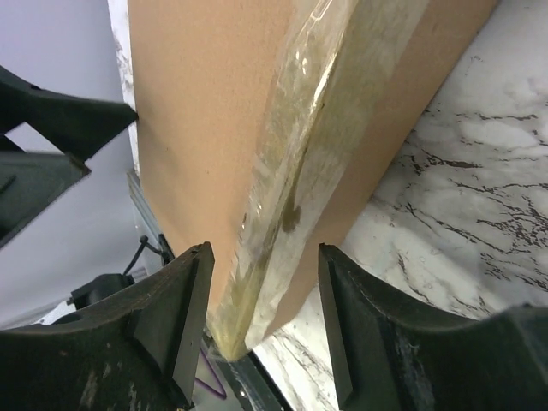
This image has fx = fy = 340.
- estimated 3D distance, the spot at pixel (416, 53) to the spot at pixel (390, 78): 1.2 centimeters
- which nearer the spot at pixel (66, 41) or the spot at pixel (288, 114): The spot at pixel (288, 114)
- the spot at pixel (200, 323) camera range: 12.8 centimeters
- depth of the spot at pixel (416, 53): 10.1 centimeters
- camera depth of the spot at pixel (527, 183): 11.2 centimeters
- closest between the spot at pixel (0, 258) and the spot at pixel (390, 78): The spot at pixel (390, 78)
